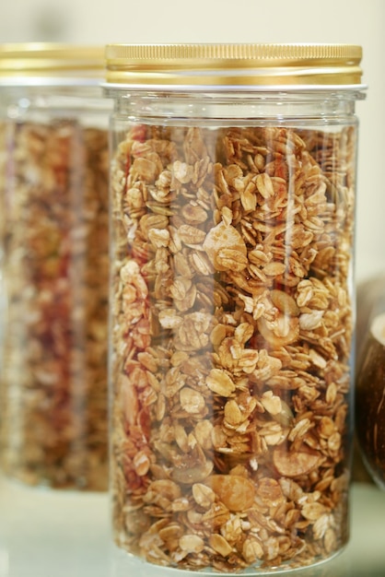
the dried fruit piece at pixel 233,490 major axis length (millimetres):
17
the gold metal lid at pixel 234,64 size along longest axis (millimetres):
85
